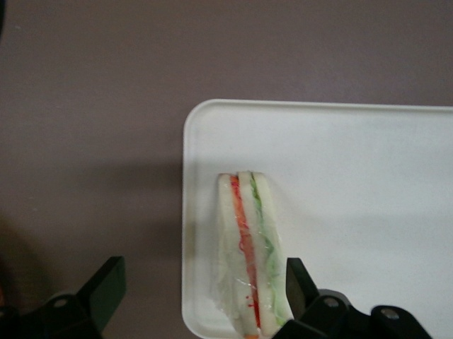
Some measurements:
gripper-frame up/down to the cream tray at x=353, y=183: Up: 21 mm.
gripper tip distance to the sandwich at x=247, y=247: 79 mm.
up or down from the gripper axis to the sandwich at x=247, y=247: Down.
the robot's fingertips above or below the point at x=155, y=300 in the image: Above.
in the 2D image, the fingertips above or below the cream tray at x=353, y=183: Below.
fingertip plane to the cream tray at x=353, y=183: 126 mm.
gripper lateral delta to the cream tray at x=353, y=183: Right: 143 mm.
